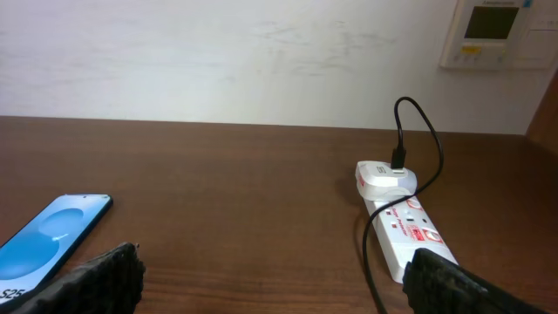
Q: Can you estimate how far the point at (467, 148) is from the point at (166, 267) (cm)?
A: 59.8
Q: How far away does the point at (138, 243) sit from the point where this was shot (cm)?
A: 32.0
Q: Estimate the real-world distance between the point at (384, 198) and the point at (138, 243). (in cm)
A: 30.4
Q: What's the camera depth reading for the point at (467, 148) (cm)?
A: 57.9
